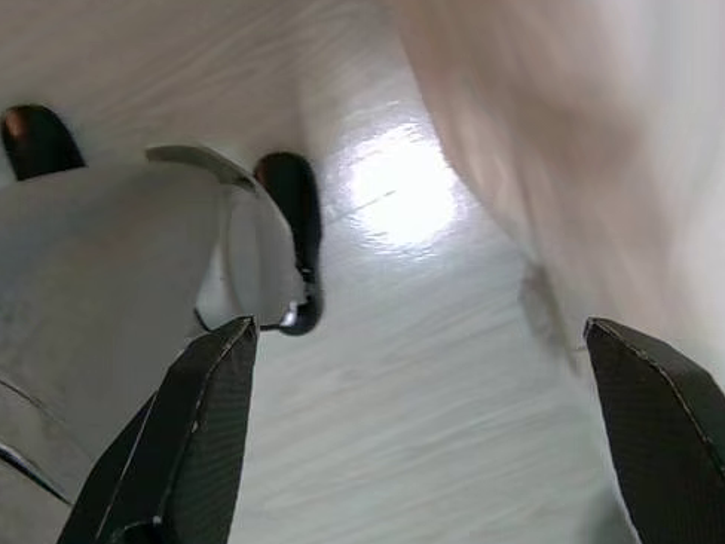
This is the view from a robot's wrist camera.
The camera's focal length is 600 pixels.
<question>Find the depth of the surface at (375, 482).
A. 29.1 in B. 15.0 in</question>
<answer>A</answer>
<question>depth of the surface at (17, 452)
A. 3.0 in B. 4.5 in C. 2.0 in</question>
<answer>B</answer>
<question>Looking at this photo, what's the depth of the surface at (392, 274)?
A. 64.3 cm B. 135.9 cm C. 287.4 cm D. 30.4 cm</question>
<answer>A</answer>
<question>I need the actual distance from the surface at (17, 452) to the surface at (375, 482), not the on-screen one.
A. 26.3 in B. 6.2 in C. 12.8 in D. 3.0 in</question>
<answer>A</answer>
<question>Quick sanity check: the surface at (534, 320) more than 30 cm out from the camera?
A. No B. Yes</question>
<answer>B</answer>
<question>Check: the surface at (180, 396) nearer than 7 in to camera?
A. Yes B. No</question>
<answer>A</answer>
